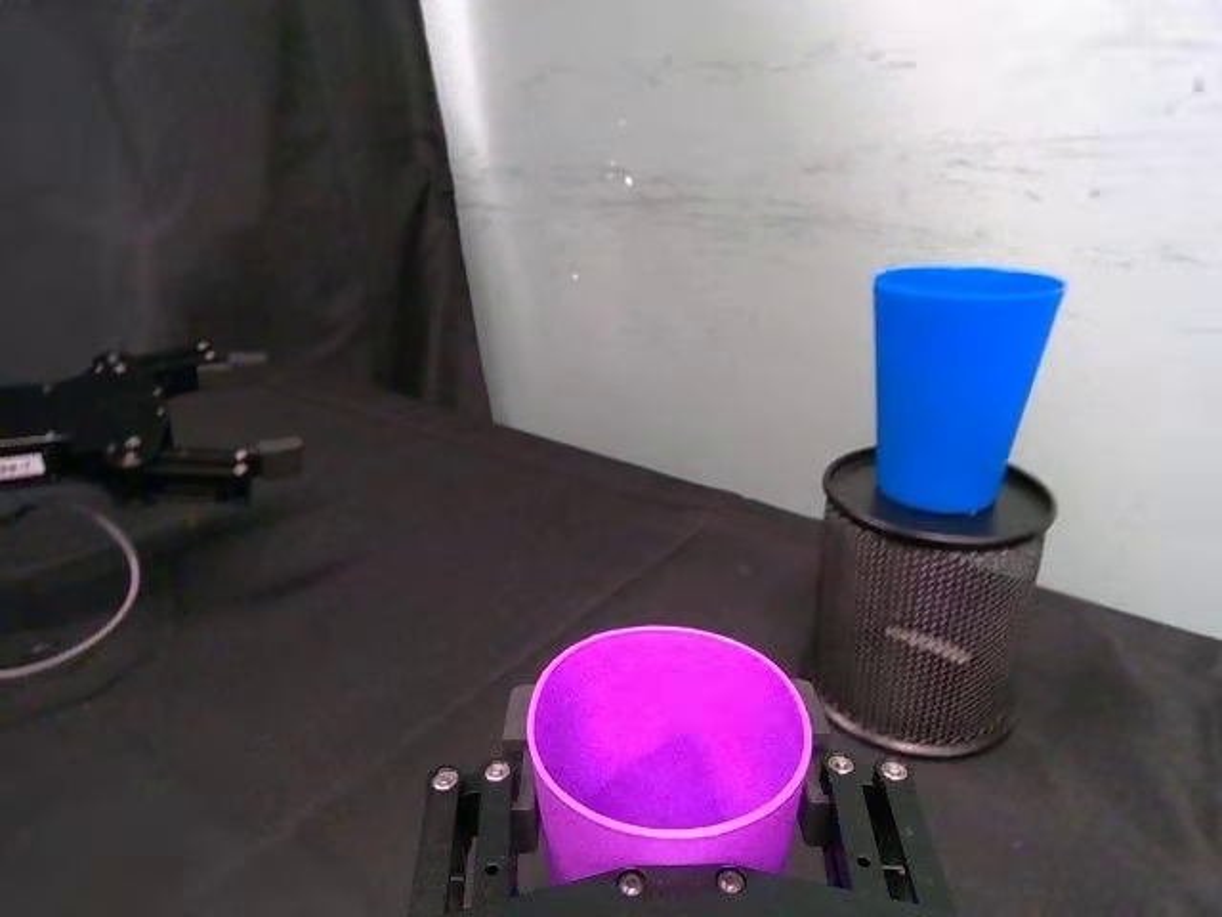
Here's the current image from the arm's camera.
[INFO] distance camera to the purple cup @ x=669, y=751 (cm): 17
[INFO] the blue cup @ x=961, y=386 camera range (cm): 25
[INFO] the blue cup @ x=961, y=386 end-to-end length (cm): 10
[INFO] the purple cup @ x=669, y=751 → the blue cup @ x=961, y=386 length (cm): 16
